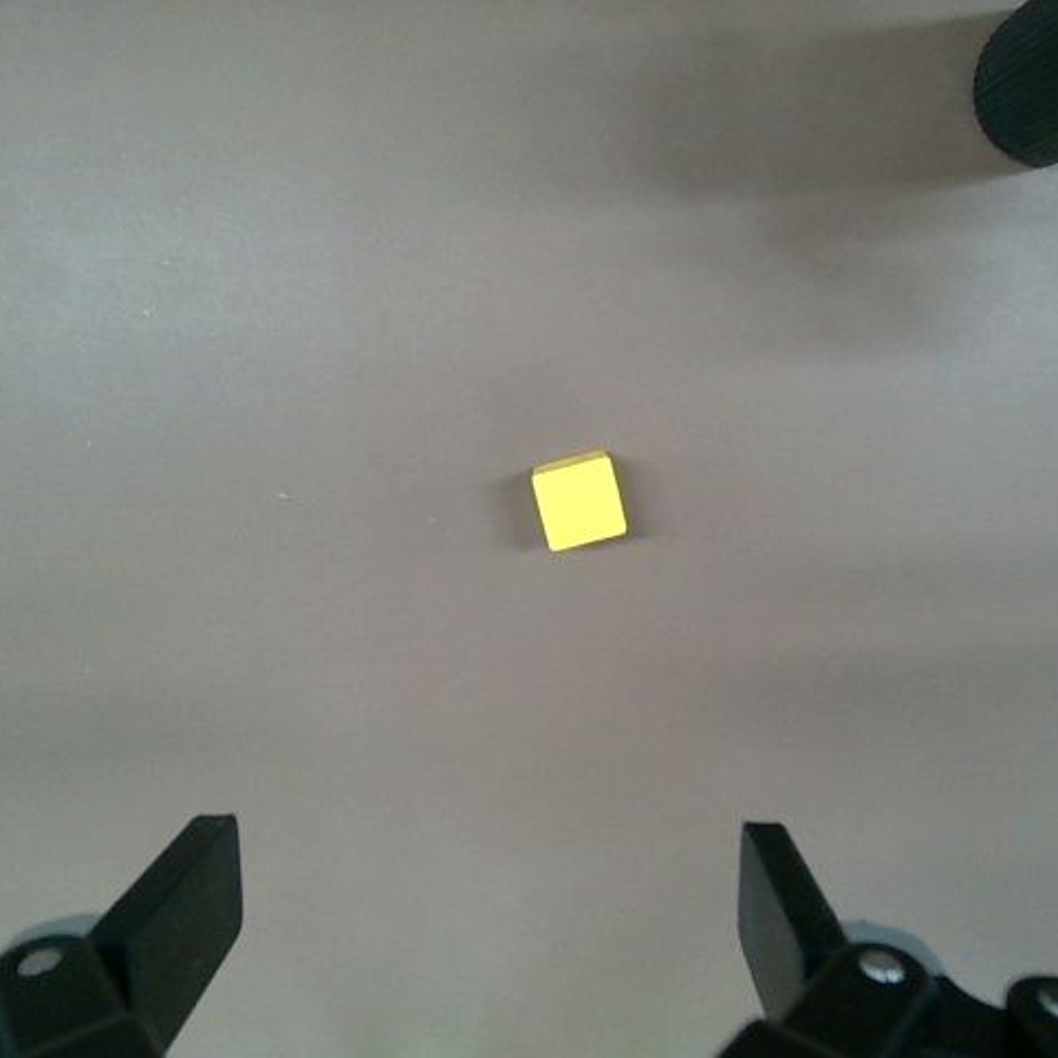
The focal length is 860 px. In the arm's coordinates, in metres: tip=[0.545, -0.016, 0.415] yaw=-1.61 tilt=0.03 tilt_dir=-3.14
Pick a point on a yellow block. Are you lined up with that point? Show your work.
Yellow block: pixel (576, 490)
Where the gripper would land: (531, 528)
Gap right in the image: about 0.028 m
Gap up in the image: about 0.030 m
Image right, in the arm's axes = (cos(yaw), sin(yaw)) = (cos(-1.61), sin(-1.61)) = (-0.039, -0.999)
Image up, in the arm's axes = (-sin(yaw), cos(yaw)) = (0.999, -0.039)
Move = gap right * image right + gap up * image up = 0.028 * (-0.039, -0.999) + 0.030 * (0.999, -0.039) = (0.029, -0.029) m
New position = tip + move = (0.545, -0.016) + (0.029, -0.029) = (0.574, -0.045) m
Distance to move = sqrt(0.029^2 + (-0.029)^2) = 0.041 m
Lined up (within 0.02 m)? 0.041 >= 0.02, so no
